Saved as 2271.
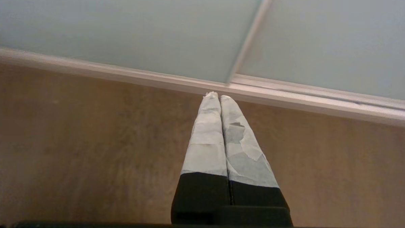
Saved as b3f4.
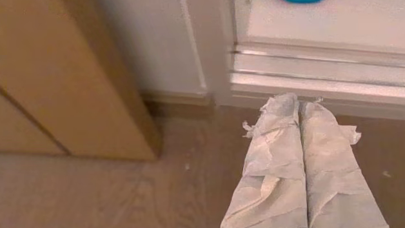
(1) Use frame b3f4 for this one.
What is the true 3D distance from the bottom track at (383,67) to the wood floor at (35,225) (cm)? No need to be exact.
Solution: approx 66 centimeters
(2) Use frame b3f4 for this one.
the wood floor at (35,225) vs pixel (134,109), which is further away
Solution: The more distant is the wood floor at (35,225).
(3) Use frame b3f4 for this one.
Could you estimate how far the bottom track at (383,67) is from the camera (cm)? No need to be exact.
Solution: 71 centimeters, roughly.
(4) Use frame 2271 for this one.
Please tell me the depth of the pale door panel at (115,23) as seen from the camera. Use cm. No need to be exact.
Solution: The depth is 49 centimeters.
